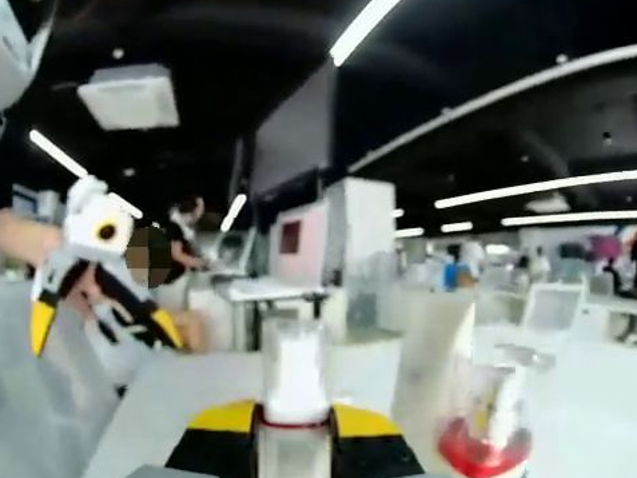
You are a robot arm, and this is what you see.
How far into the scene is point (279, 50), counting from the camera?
2.10 metres

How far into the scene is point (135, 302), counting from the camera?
0.26 metres

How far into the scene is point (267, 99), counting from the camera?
2.83 metres

